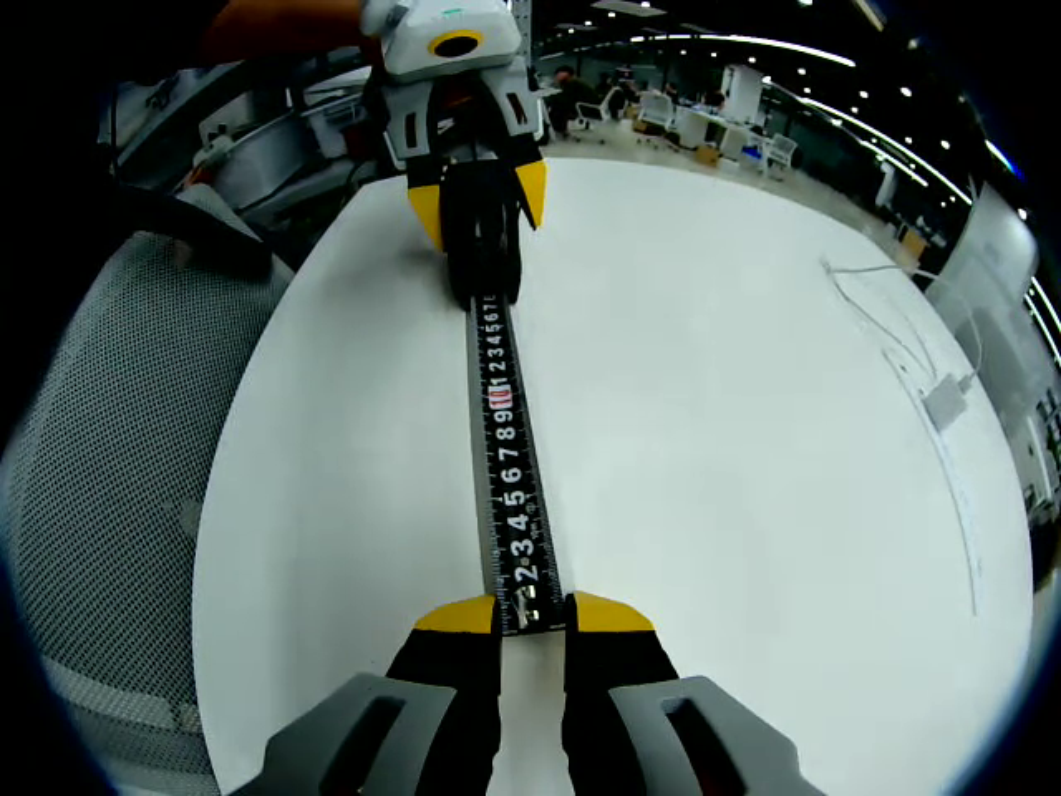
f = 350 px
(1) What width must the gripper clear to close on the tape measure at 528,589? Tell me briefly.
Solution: Edge to edge, the tape measure at 528,589 spans 0.9 in.
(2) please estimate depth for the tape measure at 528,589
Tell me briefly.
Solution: The camera sees the tape measure at 528,589 at a depth of 4.4 in.
